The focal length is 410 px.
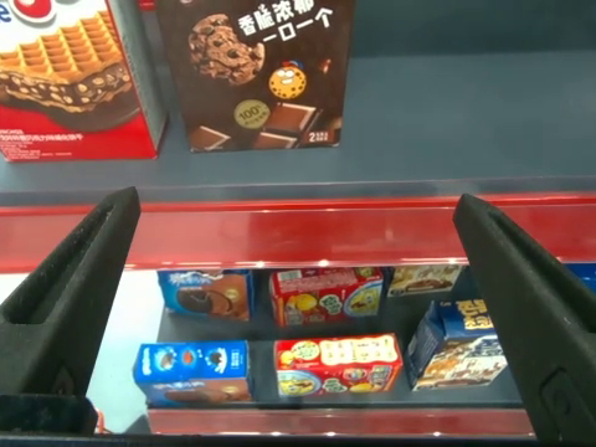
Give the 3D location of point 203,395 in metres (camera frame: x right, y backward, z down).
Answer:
(-0.109, -0.454, 0.197)

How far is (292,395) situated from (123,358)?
0.232m

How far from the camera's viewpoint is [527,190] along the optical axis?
22.0 centimetres

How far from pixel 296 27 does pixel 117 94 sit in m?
0.089

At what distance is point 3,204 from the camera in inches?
7.72

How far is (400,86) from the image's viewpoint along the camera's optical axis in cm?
27.1

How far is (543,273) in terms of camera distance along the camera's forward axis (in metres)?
0.098

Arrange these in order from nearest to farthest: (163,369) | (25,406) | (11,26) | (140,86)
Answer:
(25,406) → (11,26) → (140,86) → (163,369)

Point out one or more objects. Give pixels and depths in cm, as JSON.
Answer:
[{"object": "waffle box", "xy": [54, 75], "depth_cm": 17.7}, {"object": "brown cookie box", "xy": [258, 68], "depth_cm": 19.2}]

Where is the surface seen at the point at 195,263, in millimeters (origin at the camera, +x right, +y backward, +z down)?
(-55, -215, 22)

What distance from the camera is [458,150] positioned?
23.2 cm

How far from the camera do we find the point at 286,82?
0.198 metres

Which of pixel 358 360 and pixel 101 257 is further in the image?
pixel 358 360

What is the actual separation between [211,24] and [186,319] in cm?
44.4

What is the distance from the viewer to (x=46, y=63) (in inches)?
6.83

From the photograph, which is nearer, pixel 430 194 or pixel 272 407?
pixel 430 194

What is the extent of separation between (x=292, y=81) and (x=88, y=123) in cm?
10.4

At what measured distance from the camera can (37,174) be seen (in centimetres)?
20.2
